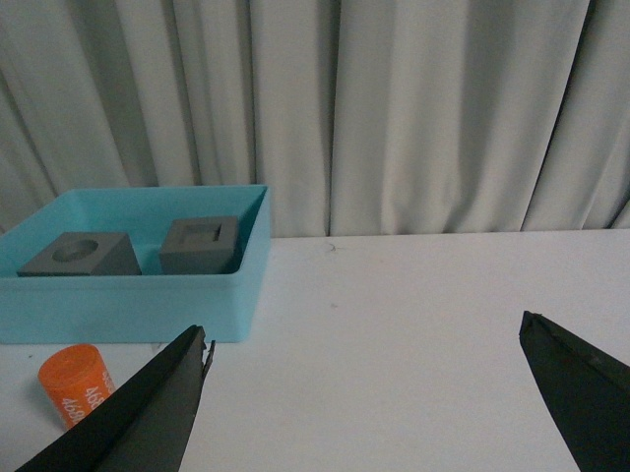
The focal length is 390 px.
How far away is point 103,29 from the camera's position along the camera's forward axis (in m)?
0.52

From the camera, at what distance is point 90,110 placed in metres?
0.55

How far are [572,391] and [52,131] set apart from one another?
0.67 metres

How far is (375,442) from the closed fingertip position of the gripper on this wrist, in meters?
0.30

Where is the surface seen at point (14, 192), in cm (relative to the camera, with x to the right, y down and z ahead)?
(-48.5, -7.8, 62.5)

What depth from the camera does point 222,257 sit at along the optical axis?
19.29 inches

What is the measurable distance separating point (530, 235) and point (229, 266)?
500mm

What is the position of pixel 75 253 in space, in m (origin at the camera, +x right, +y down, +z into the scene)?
(-0.307, 0.016, 0.497)

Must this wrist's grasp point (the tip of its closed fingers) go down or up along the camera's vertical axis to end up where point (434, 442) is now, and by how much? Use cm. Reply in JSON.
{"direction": "down", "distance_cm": 16.0}

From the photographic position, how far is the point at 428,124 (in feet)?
1.86

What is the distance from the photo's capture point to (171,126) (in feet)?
1.84

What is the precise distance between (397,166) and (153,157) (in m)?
0.37

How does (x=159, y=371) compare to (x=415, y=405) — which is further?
(x=415, y=405)

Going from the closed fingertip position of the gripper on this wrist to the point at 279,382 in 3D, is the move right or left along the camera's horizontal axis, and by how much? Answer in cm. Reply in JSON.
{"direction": "left", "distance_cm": 4.7}

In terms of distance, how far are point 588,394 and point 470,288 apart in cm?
48.9

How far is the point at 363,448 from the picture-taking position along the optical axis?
347 millimetres

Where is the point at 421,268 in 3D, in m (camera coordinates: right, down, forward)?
(0.158, 0.042, 0.585)

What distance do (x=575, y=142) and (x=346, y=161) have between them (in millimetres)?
334

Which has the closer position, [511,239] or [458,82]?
[458,82]

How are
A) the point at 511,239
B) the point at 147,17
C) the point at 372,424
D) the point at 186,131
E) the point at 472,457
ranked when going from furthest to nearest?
the point at 511,239
the point at 186,131
the point at 147,17
the point at 372,424
the point at 472,457

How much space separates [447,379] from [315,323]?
166 millimetres

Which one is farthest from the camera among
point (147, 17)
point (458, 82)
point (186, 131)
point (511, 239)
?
point (511, 239)

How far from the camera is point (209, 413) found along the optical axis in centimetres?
38.3

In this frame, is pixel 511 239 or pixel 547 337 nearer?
pixel 547 337

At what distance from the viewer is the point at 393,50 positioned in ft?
1.61

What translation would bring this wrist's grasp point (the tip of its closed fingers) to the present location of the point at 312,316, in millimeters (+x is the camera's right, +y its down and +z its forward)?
(-12, 74, 401)

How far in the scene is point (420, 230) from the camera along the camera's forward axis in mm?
671
